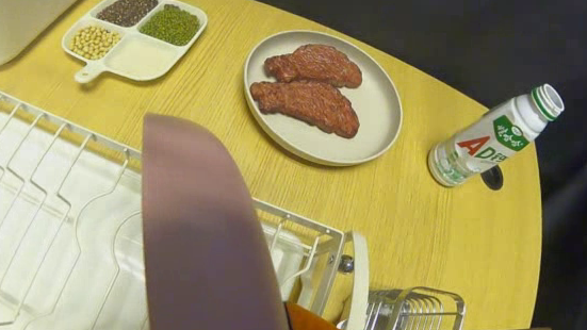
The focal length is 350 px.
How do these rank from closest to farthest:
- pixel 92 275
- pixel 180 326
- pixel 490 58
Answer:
pixel 180 326
pixel 92 275
pixel 490 58

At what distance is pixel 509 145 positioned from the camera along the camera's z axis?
0.311 meters

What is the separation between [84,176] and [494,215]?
0.494 metres

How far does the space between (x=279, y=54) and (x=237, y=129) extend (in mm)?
141

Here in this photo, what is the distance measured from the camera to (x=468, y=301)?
34.1cm

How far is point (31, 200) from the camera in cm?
25.3

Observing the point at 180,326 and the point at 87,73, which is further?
the point at 87,73

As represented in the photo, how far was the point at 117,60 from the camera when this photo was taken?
1.134 feet

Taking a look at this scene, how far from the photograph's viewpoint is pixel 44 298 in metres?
0.218

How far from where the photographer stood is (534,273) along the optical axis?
0.397m

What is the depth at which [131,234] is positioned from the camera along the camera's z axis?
27.3cm

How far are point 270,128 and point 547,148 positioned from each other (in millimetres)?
645

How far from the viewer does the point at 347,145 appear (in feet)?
1.260

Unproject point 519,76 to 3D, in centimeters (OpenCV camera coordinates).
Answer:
(39.5, -17.5, 49.4)

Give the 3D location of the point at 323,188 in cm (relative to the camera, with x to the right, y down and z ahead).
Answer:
(3.1, 2.8, 35.4)

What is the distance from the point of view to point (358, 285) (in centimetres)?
19.7

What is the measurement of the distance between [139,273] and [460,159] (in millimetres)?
355

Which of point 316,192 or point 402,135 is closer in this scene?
point 316,192

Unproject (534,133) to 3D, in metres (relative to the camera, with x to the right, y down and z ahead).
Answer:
(0.244, -0.037, 0.289)

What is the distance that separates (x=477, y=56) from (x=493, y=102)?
11.6 centimetres

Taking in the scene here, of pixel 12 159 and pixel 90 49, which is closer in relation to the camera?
pixel 12 159

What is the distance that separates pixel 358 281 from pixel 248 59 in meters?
0.295

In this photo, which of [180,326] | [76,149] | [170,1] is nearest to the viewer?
[180,326]
